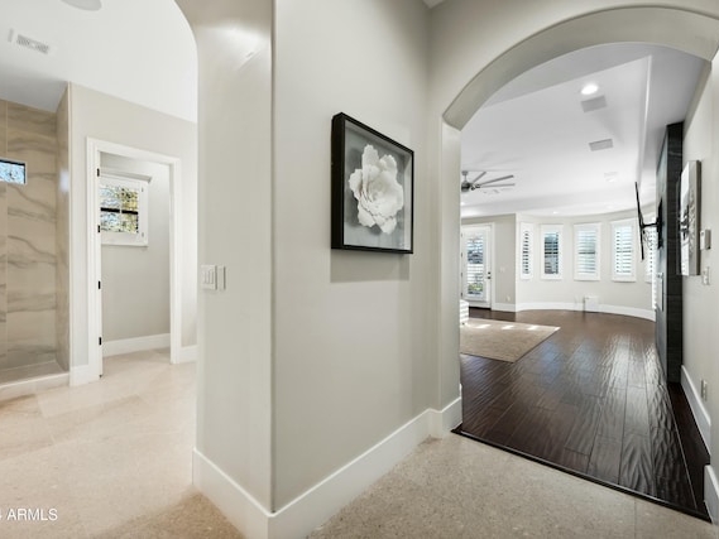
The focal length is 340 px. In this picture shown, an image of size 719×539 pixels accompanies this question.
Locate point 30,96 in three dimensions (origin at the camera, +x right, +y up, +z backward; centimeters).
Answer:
(-318, 168, -345)

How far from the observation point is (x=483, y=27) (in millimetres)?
1990

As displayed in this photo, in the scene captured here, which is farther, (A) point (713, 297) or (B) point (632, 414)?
(B) point (632, 414)

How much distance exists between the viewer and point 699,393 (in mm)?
2358

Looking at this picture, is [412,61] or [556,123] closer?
[412,61]

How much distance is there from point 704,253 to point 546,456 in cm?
147

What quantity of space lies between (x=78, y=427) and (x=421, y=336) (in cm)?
245

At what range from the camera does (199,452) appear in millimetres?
1762

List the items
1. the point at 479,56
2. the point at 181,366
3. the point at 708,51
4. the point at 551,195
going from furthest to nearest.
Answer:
the point at 551,195, the point at 181,366, the point at 479,56, the point at 708,51

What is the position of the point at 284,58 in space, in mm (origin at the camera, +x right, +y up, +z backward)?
(-293, 837, -1372)

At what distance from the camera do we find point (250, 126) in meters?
1.45

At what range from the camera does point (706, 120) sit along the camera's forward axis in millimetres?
2143

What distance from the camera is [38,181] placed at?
12.0 ft

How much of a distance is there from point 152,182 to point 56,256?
157 centimetres

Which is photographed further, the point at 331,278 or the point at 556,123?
the point at 556,123

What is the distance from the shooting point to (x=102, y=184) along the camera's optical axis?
14.6 ft

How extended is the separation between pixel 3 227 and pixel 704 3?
5.38 m

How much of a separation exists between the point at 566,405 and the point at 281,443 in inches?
94.5

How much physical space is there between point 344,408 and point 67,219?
341 centimetres

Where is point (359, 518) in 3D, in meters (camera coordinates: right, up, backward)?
(0.00, -1.11, -1.53)

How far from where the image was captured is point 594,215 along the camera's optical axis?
8665 mm

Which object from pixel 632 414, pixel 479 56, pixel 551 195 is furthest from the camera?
pixel 551 195

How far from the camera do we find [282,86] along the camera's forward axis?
53.6 inches
